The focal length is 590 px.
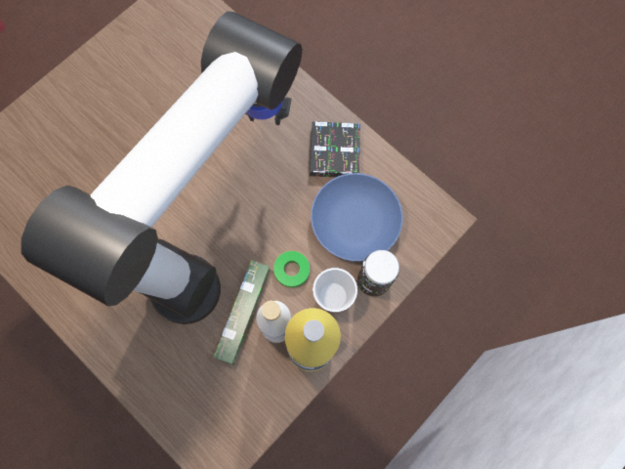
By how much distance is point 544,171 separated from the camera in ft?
6.93

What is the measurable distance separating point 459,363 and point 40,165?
137.4cm

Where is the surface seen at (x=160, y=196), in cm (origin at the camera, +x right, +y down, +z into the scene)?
(-18.5, -4.6, 72.1)

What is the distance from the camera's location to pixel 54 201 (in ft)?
2.18

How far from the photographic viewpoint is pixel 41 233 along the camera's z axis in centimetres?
65.3

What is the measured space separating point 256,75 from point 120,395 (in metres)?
0.67

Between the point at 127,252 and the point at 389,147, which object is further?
the point at 389,147

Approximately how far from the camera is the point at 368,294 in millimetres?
1171

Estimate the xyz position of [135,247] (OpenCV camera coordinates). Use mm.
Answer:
(-202, 15, 673)

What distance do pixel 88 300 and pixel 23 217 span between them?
0.23 meters

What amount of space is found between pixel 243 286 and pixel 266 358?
14.5 cm

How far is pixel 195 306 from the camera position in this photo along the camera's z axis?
1.07m

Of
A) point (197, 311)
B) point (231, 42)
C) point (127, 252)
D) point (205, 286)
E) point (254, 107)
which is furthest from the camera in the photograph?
point (197, 311)

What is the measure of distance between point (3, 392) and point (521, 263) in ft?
5.74

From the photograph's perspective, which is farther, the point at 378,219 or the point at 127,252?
the point at 378,219

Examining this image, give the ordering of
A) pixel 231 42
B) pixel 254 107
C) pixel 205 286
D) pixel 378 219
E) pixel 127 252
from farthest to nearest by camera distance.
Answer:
pixel 378 219, pixel 205 286, pixel 254 107, pixel 231 42, pixel 127 252

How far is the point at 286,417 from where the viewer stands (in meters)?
1.12

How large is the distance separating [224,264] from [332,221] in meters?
0.24

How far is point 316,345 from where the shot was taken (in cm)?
88.2

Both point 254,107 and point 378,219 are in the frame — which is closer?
point 254,107

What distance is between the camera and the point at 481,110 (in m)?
2.17

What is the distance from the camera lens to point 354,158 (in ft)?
4.06

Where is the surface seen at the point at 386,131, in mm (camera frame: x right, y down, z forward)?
(267, -374, 2144)
